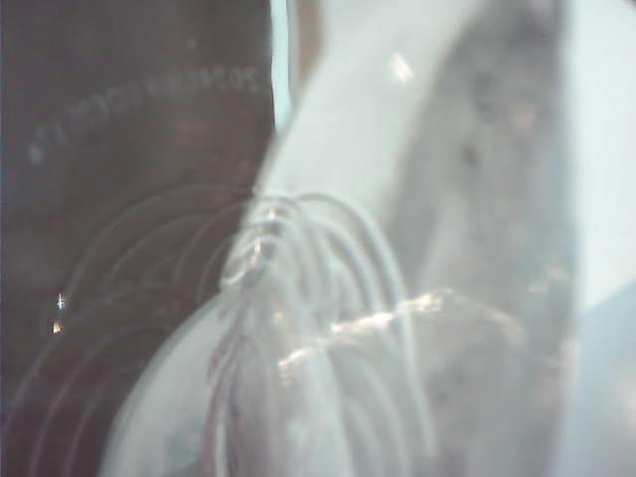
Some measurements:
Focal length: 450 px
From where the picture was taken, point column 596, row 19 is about 14.9 centimeters away.
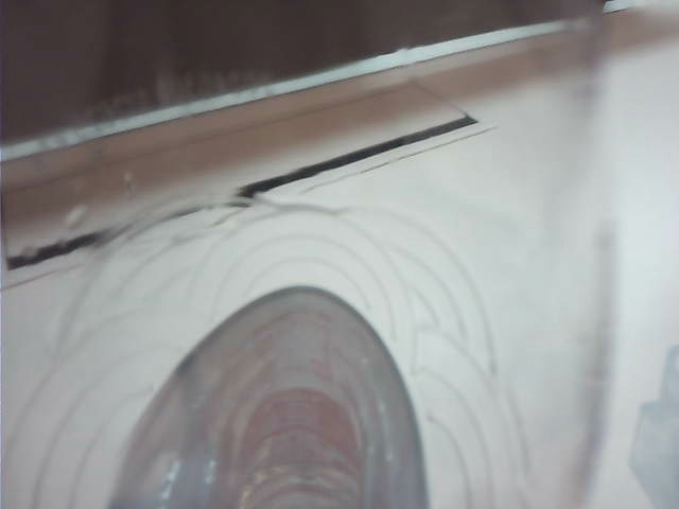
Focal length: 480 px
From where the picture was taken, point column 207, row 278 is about 28.7 centimeters away.
